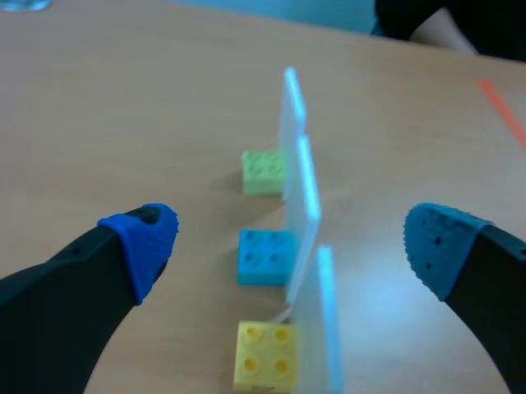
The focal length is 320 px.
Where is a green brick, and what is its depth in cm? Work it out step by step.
Location: (265, 171)
Endpoints: (263, 151), (263, 194)
Size in pixels = 194 - 151 = 43 px
Actual size ≈ 3.8 cm
Depth = focal length * actual size / size in pixels = 320 * 3.8 / 43 = 28.3 cm
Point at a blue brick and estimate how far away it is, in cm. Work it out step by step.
Location: (265, 257)
Endpoints: (265, 285), (267, 229)
Size in pixels = sqrt((267 - 265)^2 + (285 - 229)^2) = 56 px
Actual size ≈ 3.9 cm
Depth = focal length * actual size / size in pixels = 320 * 3.9 / 56 = 22.3 cm
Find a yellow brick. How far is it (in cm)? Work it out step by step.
Location: (265, 355)
Endpoints: (235, 355), (296, 358)
Size in pixels = sqrt((296 - 235)^2 + (358 - 355)^2) = 61 px
Actual size ≈ 3.3 cm
Depth = focal length * actual size / size in pixels = 320 * 3.3 / 61 = 17.3 cm
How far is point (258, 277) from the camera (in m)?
0.22
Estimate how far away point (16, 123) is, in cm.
30.5
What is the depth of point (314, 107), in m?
0.39
